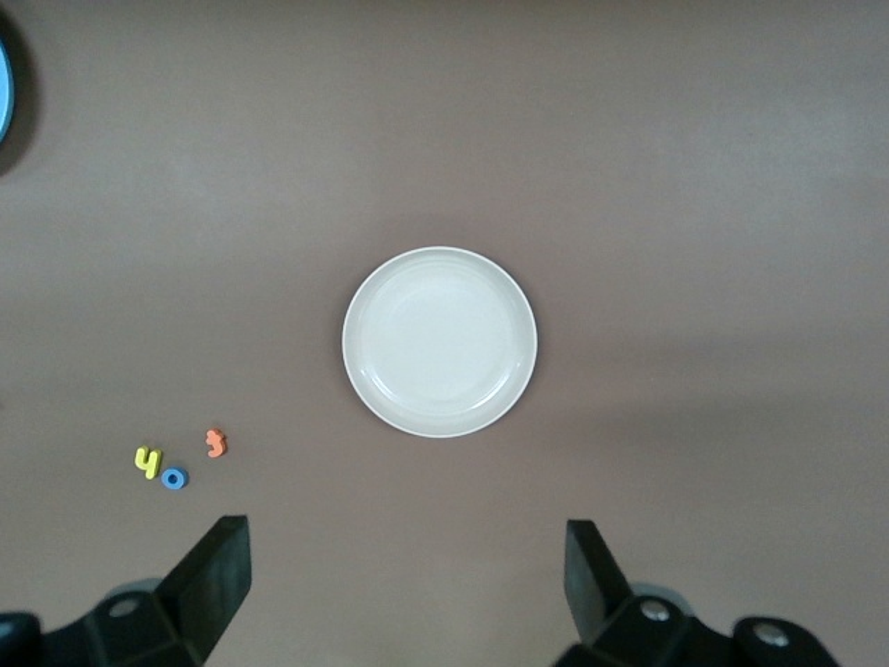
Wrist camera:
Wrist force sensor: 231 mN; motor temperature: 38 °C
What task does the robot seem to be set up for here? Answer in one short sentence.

It seems to be set up for picking and placing small objects on a tabletop.

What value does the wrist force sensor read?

231 mN

Find the gripper displacement, left-right and up-down in the camera view, that aligns it with the beige plate @ (441, 341). (Unit: centimeters) Number only. Use signs: + is right and up.

+0.7, +0.7

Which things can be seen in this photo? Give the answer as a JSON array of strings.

["white round plate", "yellow number 4 shape", "blue ring-shaped piece", "small orange piece shaped like a 3", "edge of a blue round object", "two black gripper fingers"]

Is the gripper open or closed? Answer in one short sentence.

The gripper is open, with its two fingers wide apart.

What's the depth to the beige plate @ (441, 341)? (Unit: centimeters) Number only.

57.0

